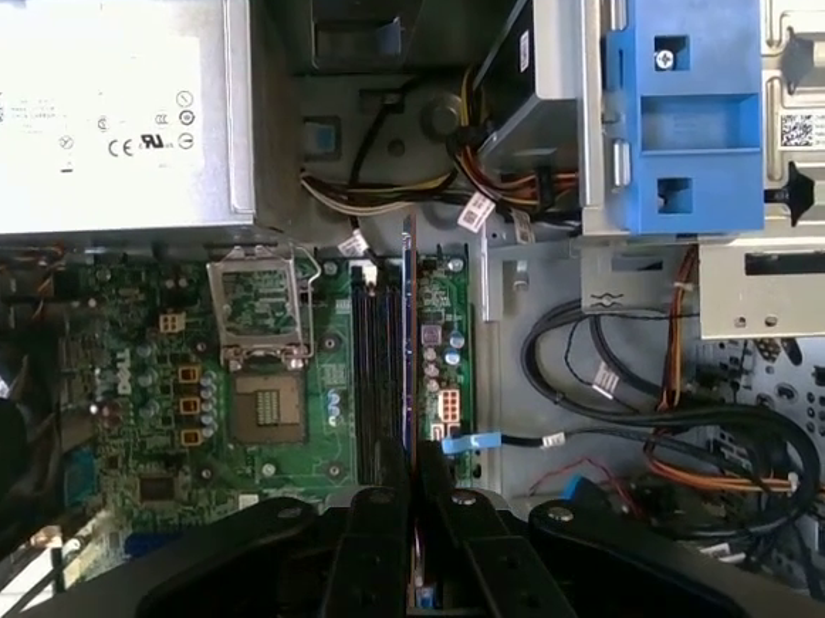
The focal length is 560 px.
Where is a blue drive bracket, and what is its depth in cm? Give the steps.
Position in the image: (669, 94)
Opposite edges: (605, 100), (760, 97)
Size in pixels = √((760 − 605)² + (100 − 97)²) = 155 px
Physical size ≈ 4.5 cm
Distance = focal length × physical size ÷ size in pixels = 560 × 4.5 ÷ 155 = 16.3 cm
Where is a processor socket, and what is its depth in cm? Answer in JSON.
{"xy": [264, 412], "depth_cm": 32.5}
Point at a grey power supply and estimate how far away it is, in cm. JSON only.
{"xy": [74, 107], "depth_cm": 18.0}
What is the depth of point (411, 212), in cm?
33.1
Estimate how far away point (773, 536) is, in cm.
24.9
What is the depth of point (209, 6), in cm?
17.9
